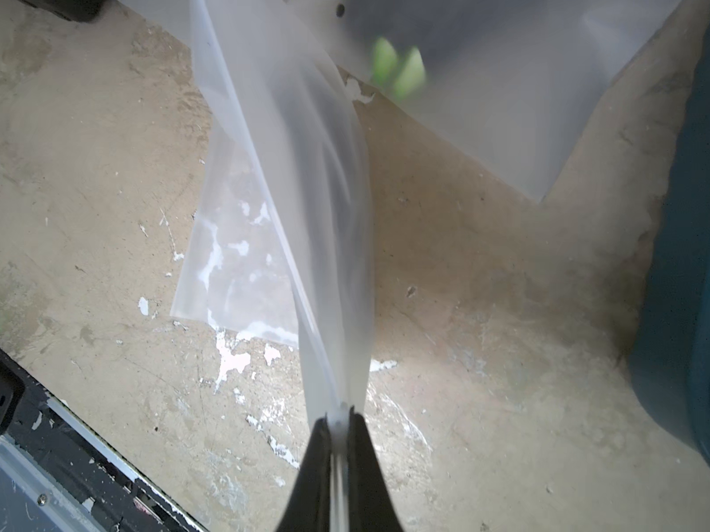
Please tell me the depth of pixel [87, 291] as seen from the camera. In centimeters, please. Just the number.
29.3

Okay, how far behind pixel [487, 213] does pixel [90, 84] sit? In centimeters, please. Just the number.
7.8

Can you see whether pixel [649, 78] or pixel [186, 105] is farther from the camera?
pixel [186, 105]

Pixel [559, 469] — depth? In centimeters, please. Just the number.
21.6

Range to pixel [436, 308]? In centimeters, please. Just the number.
23.7

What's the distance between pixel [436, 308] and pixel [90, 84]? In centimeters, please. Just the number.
43.0

